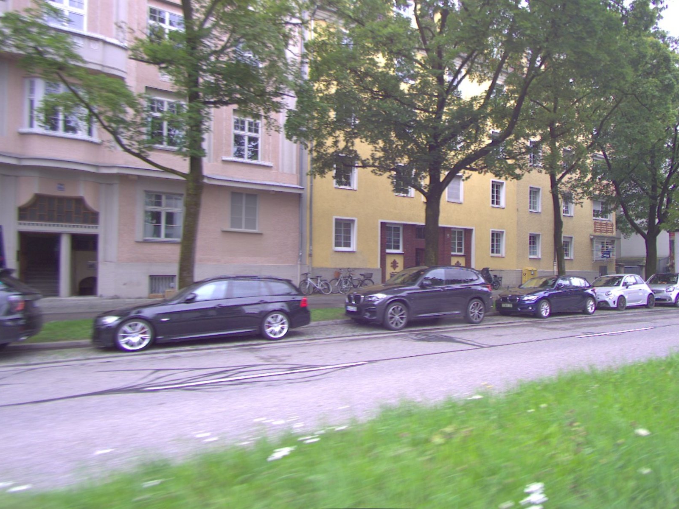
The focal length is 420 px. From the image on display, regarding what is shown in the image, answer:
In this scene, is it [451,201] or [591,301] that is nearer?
[591,301]

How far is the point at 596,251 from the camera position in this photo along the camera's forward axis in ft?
102

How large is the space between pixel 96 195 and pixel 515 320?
16.0 meters

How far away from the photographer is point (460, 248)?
2540 centimetres

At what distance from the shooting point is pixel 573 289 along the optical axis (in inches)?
566

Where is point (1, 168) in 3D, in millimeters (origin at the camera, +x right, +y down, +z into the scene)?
(-11768, -2871, 15466)

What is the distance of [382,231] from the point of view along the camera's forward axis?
22.5 m

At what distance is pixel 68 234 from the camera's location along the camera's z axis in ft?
55.0

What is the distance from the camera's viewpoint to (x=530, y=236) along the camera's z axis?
1128 inches

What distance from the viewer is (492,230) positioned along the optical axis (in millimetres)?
26447

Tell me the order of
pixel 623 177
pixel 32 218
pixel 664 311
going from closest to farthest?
pixel 664 311, pixel 32 218, pixel 623 177

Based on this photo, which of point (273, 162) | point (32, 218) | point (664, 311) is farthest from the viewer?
point (273, 162)

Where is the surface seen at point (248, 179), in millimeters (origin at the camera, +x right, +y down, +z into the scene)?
(-4030, -3216, 18941)

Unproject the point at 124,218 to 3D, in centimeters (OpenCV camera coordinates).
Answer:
(-840, -137, 1702)

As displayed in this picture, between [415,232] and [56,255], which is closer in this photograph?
[56,255]

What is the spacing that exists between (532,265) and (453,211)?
7.28m

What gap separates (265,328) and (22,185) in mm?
12209

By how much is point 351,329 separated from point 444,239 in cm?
1550

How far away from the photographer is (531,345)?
798cm

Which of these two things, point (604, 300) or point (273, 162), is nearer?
point (604, 300)

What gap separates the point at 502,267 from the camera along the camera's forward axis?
26.5 metres

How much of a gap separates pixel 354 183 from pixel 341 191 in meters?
0.92

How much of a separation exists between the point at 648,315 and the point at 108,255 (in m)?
19.6
